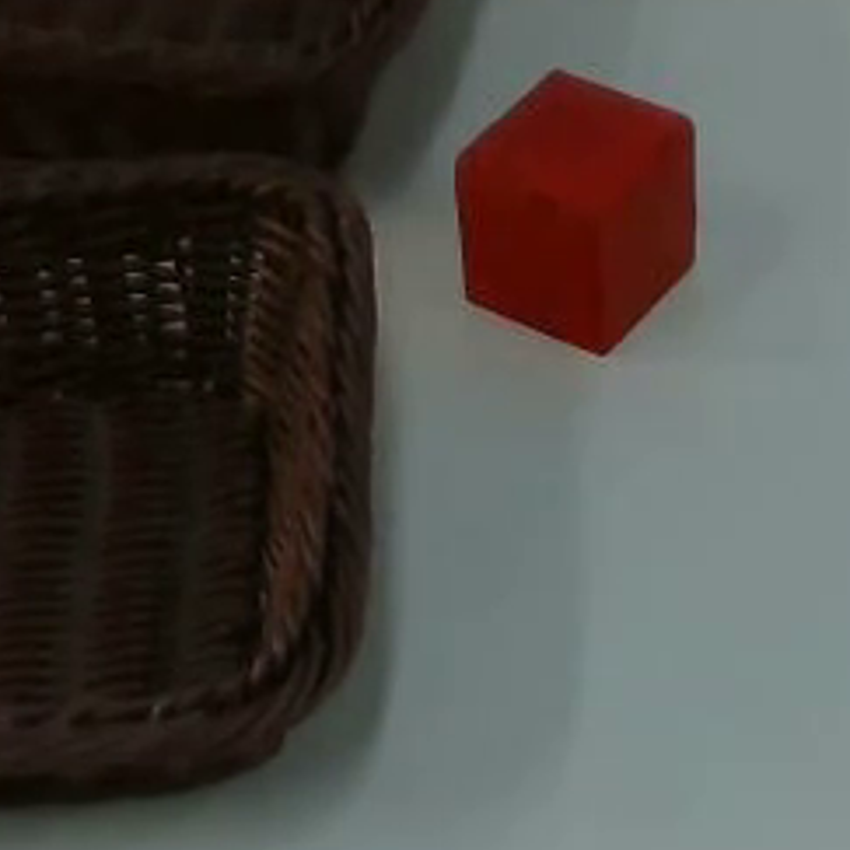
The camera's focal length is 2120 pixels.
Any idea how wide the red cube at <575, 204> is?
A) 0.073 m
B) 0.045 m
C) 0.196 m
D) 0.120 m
A)
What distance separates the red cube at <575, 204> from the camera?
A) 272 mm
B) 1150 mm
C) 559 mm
C)
